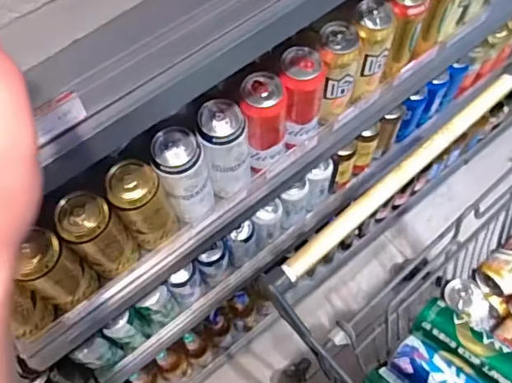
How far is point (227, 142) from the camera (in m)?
0.647
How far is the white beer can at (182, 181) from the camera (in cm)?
65.9
